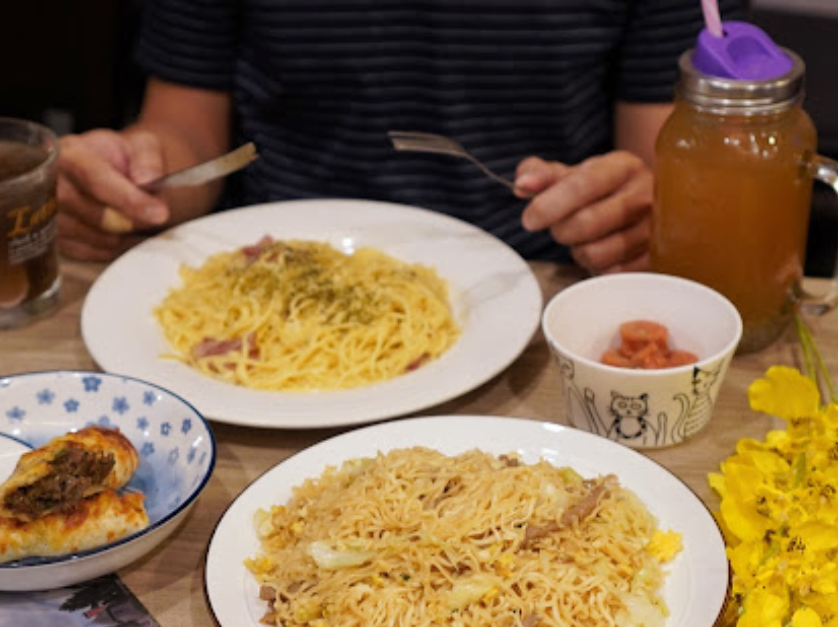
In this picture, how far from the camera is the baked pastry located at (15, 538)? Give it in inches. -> Maybe 32.8 in.
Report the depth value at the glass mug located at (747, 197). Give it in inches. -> The glass mug located at (747, 197) sits about 37.8 in away.
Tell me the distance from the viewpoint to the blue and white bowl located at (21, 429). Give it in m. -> Roughly 0.933 m from the viewpoint.
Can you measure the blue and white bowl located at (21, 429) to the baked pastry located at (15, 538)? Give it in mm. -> About 113 mm, straight-line.
